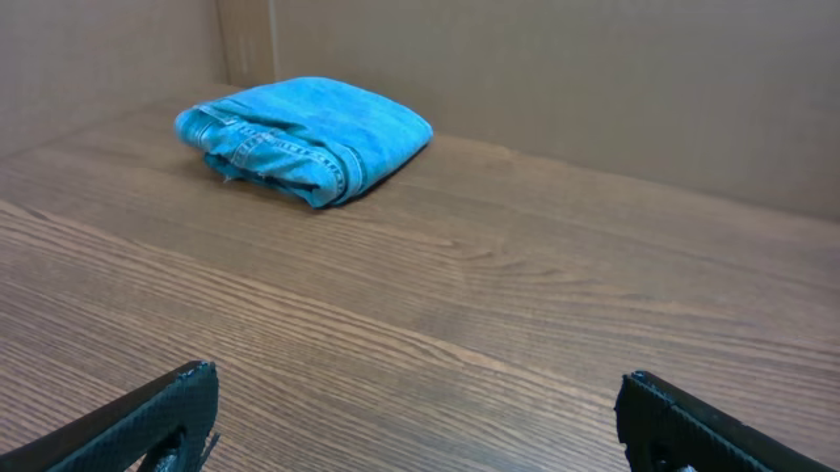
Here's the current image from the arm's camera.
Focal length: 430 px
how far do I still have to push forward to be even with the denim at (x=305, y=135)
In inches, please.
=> About 14 inches.
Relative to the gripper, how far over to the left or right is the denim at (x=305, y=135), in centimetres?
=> 12 centimetres left.
